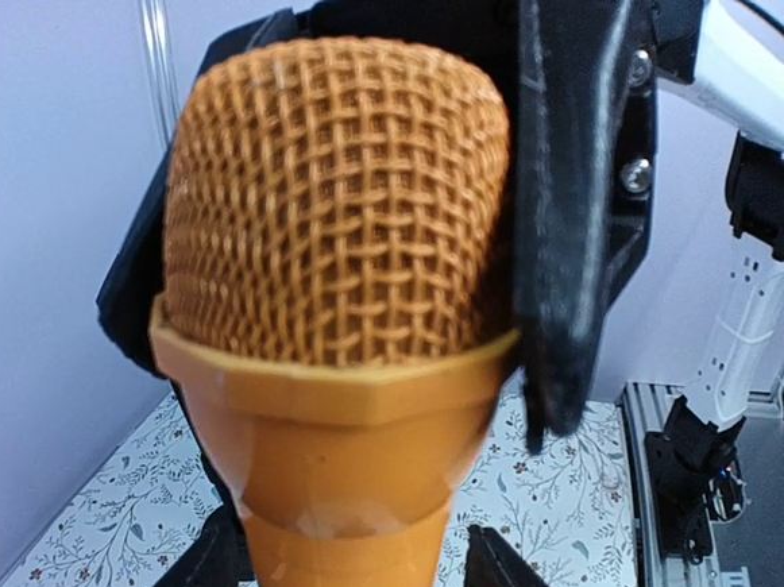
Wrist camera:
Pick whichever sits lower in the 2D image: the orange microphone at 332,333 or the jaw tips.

The jaw tips are lower in the 2D image.

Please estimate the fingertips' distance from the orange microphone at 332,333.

Estimated at 6.8 cm.

